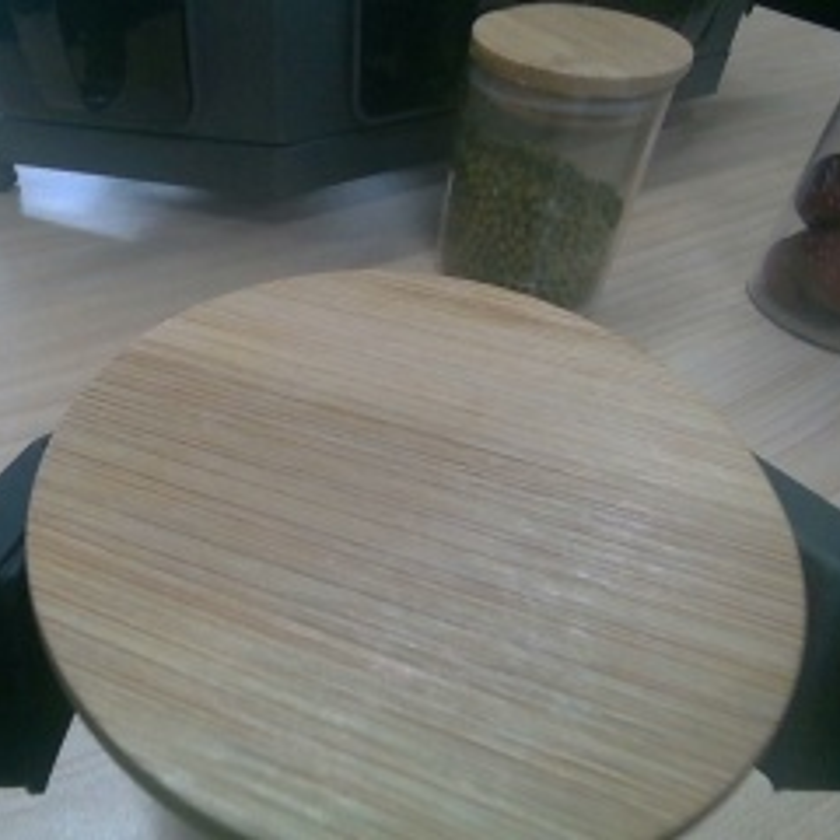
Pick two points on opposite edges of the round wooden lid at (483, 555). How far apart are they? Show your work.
Actual span ~ 6.5 cm
Opposite edges: (29, 550), (795, 560)
Span in the image = sqrt((795 - 29)**2 + (560 - 550)**2) = 766 px
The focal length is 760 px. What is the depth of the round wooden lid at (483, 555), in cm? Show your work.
Distance from the camera = focal length * actual span / span in the image = 760 * 6.5 / 766 = 6.4 cm
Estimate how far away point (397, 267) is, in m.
0.294
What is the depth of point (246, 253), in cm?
29.7
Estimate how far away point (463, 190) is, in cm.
26.1
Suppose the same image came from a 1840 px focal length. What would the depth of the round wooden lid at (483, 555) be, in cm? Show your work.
Distance from the camera = focal length * actual span / span in the image = 1840 * 6.5 / 766 = 15.6 cm
